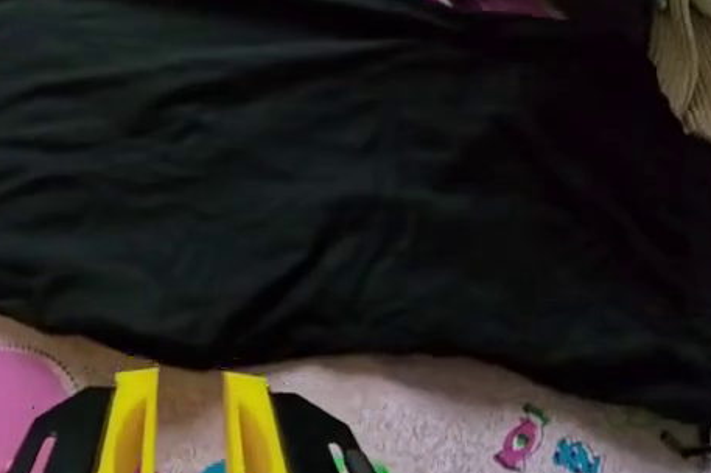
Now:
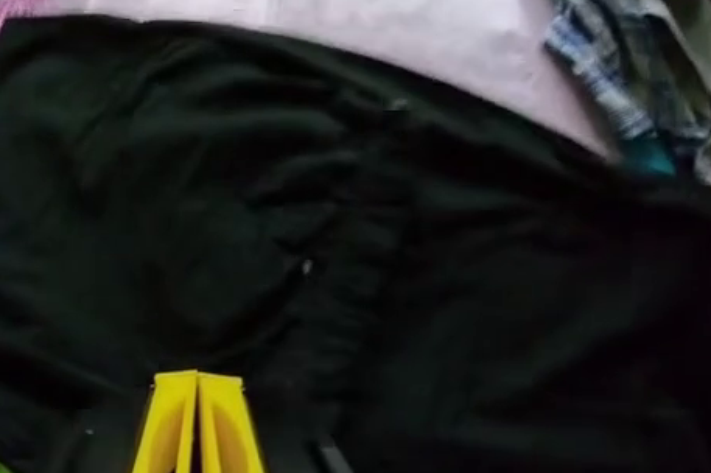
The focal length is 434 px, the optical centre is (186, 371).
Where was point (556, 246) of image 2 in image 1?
[292, 37]
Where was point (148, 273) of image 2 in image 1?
out of view
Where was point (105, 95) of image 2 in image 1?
out of view
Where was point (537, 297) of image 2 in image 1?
[284, 72]
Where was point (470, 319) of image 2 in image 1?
[228, 98]
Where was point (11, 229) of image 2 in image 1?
out of view
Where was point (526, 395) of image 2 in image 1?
[295, 137]
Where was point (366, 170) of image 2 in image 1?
[128, 31]
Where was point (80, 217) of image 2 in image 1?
out of view
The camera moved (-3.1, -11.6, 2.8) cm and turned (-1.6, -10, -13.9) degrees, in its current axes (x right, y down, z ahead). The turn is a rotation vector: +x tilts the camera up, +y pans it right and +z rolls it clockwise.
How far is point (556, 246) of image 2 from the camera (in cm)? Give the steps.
Match in image 1: (292, 37)
Lens distortion: too large to triangulate
Estimated depth ≈ 15.3 cm
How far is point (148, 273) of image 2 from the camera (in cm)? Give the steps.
Match in image 1: out of view, so can't triangulate
Estimated depth ≈ 20.5 cm
